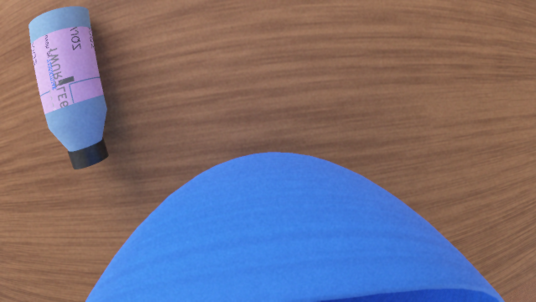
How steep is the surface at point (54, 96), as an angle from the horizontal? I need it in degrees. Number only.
7
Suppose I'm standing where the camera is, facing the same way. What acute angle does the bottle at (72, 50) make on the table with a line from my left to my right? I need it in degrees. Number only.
81
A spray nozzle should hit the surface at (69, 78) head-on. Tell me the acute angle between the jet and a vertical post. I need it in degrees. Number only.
40
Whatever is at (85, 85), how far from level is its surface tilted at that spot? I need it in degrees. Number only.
65
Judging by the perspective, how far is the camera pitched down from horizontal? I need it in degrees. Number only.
71
